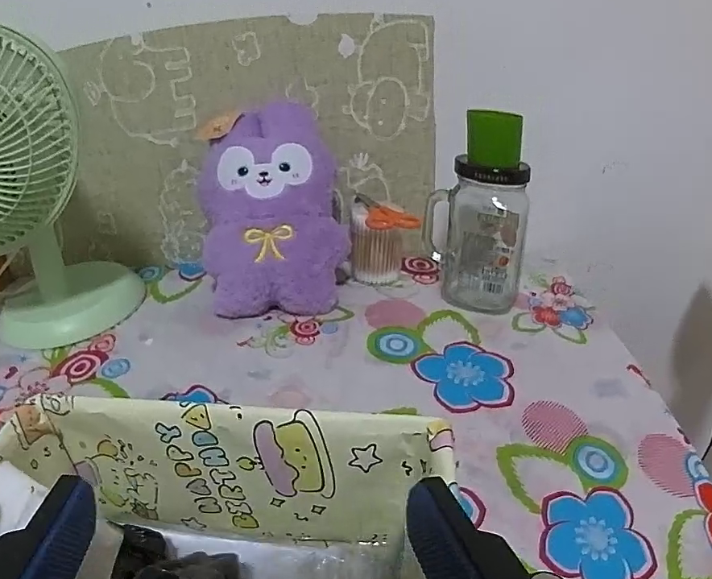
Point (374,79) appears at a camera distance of 20.0 inches.
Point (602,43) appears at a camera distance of 19.4 inches.
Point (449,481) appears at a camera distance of 6.5 inches.
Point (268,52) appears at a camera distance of 19.1 inches.
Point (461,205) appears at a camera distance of 17.4 inches.
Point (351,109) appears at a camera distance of 20.5 inches.
